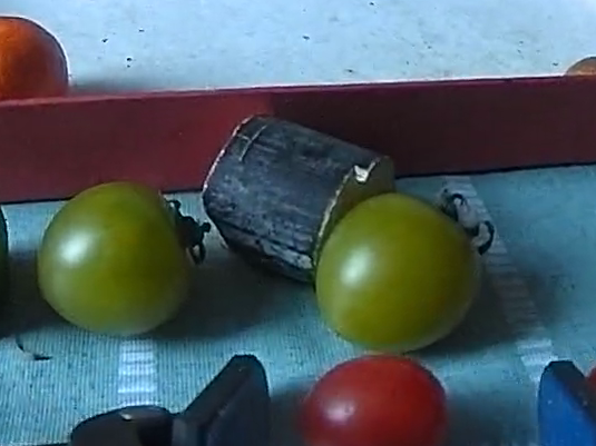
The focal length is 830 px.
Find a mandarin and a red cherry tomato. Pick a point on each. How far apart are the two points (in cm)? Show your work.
Mandarin: at (2, 56), depth ≈ 20.7 cm
Red cherry tomato: at (374, 417), depth ≈ 14.5 cm
Offset across the image ≈ 13.0 cm
Depth offset = 20.7 - 14.5 = 6.2 cm
Distance = √(offset across the image² + depth offset²) = √(13.0² + 6.2²) = 14.4 cm
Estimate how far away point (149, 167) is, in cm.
20.7
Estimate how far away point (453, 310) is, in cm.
17.5
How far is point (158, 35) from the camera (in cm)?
28.7
